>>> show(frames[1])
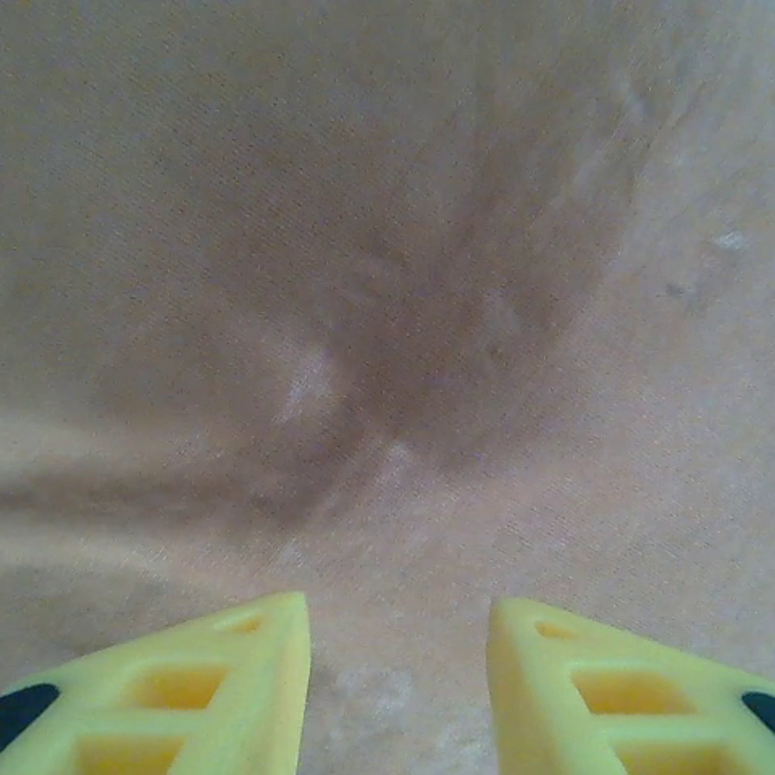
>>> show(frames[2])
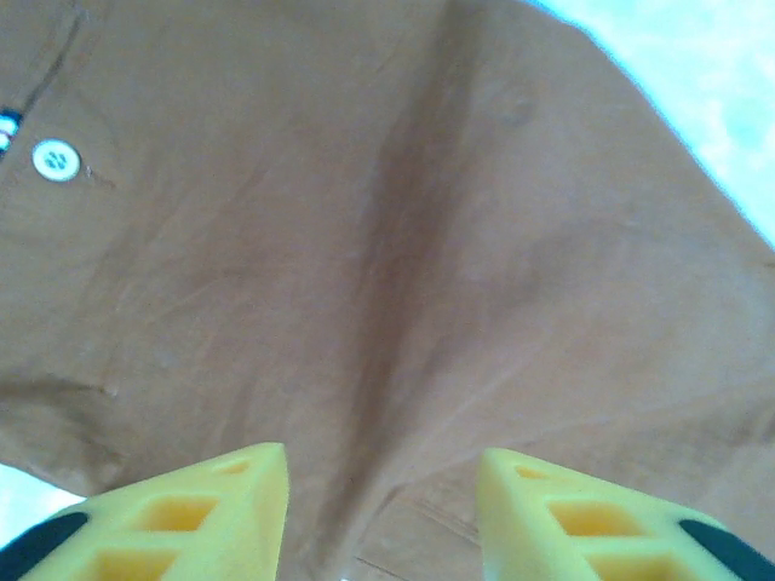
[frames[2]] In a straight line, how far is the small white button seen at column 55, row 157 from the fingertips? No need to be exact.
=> 209 millimetres
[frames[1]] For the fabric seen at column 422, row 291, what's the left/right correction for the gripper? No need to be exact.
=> right by 4 millimetres
